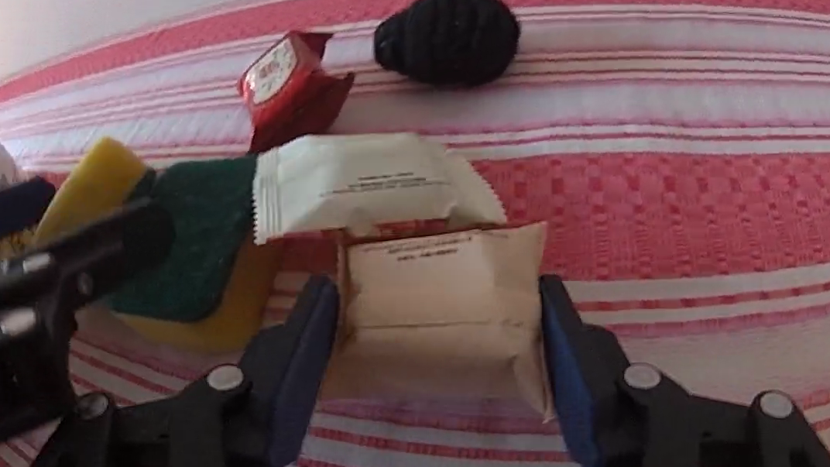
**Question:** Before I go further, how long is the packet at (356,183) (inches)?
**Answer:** 2.7 inches.

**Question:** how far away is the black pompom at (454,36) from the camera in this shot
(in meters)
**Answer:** 0.197 meters.

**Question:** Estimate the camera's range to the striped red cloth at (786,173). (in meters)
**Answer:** 0.141 meters.

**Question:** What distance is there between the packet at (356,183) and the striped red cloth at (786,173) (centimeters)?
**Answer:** 15.4 centimeters.

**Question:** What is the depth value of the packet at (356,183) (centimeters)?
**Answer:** 13.3 centimeters.

